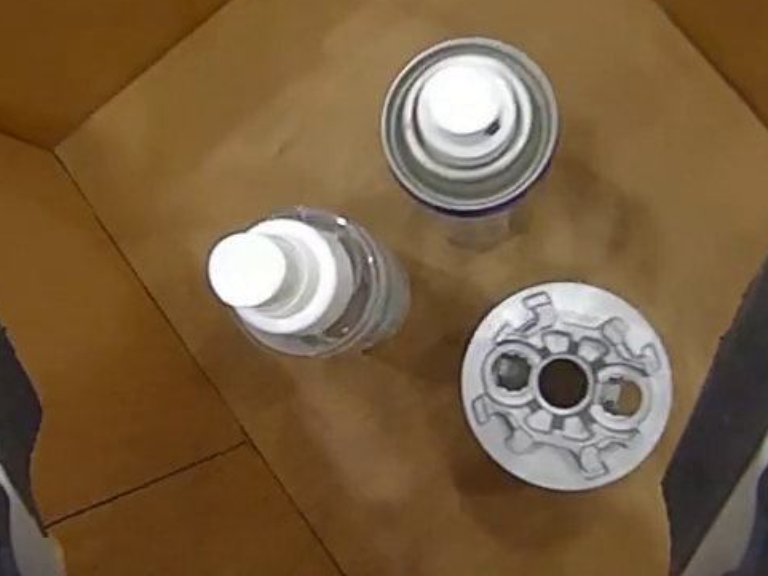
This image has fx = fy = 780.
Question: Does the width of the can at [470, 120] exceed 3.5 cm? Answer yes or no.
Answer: yes

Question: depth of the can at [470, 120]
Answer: Estimated at 7.3 in.

